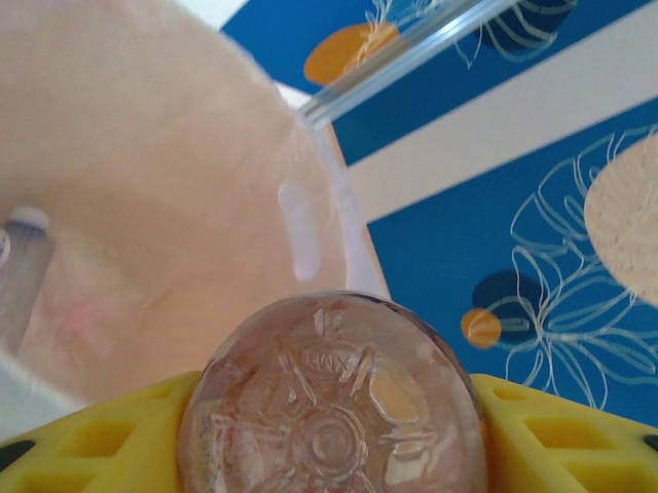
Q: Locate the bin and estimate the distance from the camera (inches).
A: (155, 205), 16.2 in
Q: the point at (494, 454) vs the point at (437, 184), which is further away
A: point at (437, 184)
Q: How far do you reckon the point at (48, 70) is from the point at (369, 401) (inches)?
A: 11.6
